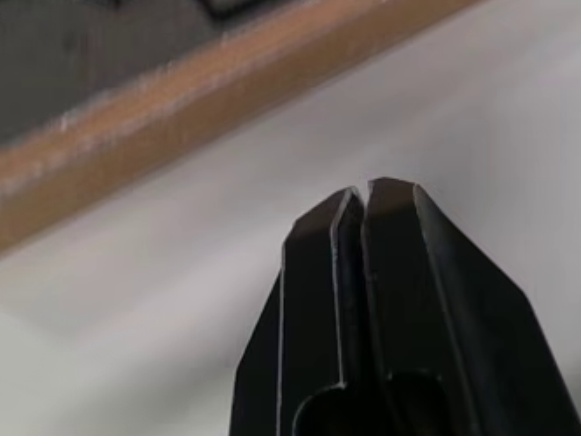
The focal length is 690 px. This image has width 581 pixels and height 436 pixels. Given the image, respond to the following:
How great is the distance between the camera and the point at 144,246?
14.7 centimetres

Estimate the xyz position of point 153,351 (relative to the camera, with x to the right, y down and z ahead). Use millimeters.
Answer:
(-27, 26, 140)

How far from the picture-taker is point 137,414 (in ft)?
0.444

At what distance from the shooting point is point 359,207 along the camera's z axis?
0.297 feet

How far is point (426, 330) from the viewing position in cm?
6.5

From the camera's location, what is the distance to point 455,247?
7.4 cm

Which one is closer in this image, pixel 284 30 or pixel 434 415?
pixel 434 415

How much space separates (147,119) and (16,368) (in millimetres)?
55

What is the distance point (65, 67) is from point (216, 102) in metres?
0.032

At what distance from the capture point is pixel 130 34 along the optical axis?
0.482 feet

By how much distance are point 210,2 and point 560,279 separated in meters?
0.095

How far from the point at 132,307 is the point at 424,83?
87 millimetres

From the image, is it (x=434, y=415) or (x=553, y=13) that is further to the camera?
(x=553, y=13)

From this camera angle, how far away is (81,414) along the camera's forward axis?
0.133 m

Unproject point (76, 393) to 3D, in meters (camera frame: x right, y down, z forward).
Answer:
(-0.041, 0.033, 0.134)

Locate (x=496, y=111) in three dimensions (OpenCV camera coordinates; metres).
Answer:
(0.049, -0.026, 0.163)

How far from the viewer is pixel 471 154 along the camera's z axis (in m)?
0.159

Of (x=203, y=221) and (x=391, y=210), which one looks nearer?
(x=391, y=210)

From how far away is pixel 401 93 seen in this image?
0.168m

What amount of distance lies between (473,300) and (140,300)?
3.53 inches

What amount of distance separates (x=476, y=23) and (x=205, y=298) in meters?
0.097
